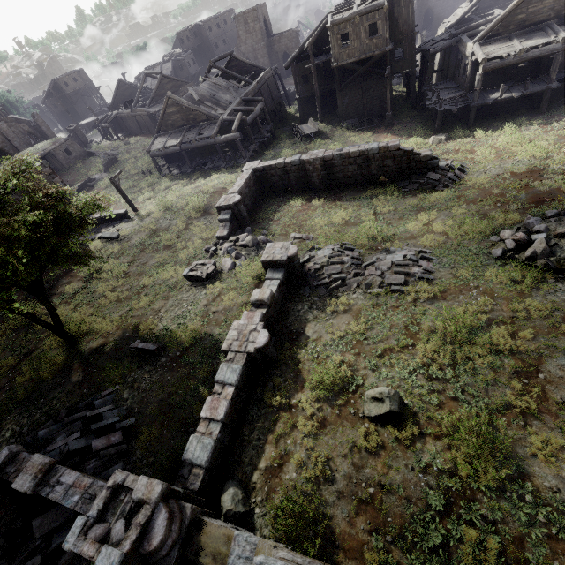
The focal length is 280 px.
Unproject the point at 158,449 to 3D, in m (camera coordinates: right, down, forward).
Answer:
(-4.08, 5.50, 9.28)

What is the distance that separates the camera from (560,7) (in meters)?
19.3

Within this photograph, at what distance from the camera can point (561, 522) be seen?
17.1 ft

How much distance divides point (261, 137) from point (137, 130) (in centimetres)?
2681

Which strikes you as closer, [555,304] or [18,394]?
[555,304]

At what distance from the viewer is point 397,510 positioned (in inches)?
243

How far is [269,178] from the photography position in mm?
21344

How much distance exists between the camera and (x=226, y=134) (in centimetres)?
2867

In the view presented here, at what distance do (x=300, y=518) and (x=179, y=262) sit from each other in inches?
577

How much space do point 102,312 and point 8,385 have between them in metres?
4.83

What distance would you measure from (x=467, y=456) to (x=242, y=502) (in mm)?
5495

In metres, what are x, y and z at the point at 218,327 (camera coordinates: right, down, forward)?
(-2.91, 2.02, 12.83)

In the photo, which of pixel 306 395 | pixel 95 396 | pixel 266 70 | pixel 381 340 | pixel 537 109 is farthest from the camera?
pixel 266 70

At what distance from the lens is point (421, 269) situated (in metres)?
11.8

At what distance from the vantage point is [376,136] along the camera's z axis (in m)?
26.2

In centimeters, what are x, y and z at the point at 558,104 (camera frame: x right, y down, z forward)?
(2083, -1343, 2133)

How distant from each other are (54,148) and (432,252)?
4376 centimetres

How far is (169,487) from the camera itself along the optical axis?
19.5 ft

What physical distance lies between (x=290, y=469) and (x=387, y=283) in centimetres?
772

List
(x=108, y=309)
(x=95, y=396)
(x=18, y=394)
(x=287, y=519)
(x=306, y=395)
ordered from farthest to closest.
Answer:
(x=108, y=309)
(x=18, y=394)
(x=95, y=396)
(x=306, y=395)
(x=287, y=519)

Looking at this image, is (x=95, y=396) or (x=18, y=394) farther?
(x=18, y=394)

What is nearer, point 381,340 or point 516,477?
point 516,477

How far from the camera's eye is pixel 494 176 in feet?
53.7
